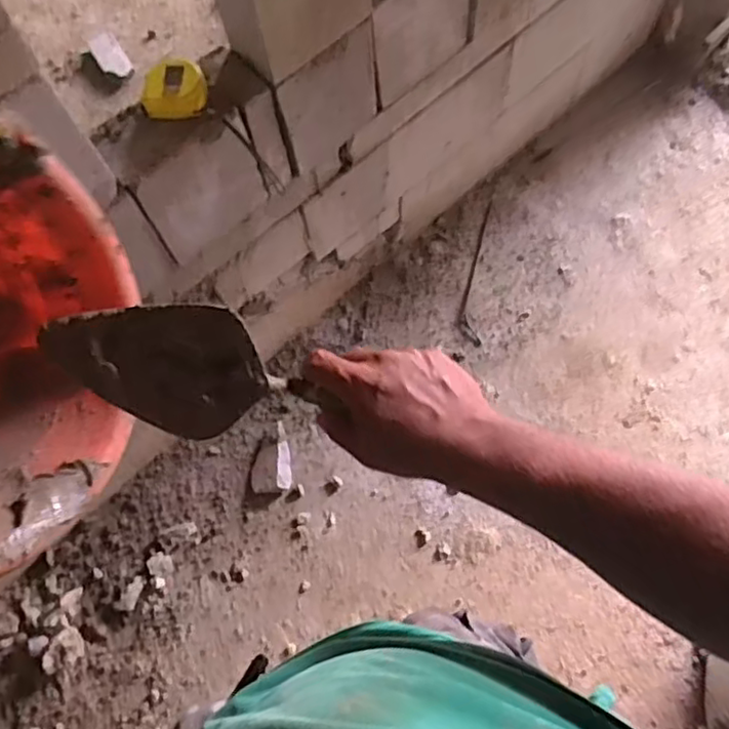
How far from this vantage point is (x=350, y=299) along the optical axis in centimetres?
148.7

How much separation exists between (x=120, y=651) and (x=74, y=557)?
0.205 metres

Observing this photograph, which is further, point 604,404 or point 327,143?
point 604,404

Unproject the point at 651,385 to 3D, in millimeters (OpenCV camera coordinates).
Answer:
(592, 42, 1356)

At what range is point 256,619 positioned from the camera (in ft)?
4.147

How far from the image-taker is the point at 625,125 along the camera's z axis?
1.600 meters

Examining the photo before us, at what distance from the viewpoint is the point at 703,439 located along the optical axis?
130.7 centimetres

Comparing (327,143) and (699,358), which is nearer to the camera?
(327,143)

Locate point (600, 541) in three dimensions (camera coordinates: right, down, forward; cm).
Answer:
(13.7, 10.3, 38.4)

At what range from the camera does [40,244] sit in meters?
0.480

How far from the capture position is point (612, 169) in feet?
5.121

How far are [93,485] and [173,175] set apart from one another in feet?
1.650

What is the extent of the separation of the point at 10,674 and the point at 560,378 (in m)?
1.211

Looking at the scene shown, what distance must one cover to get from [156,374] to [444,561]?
3.107 feet

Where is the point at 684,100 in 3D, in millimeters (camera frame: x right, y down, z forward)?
(771, -635, 1583)

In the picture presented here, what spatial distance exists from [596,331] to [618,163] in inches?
17.44

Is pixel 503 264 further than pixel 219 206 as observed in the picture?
Yes

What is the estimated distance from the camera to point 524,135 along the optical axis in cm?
154.9

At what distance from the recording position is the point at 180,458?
1389 millimetres

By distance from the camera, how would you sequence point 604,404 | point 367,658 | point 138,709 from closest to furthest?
point 367,658 → point 138,709 → point 604,404

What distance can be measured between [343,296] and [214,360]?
1.048 meters

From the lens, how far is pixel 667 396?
52.90 inches

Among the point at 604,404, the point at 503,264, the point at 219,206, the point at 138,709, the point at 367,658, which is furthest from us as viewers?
the point at 503,264
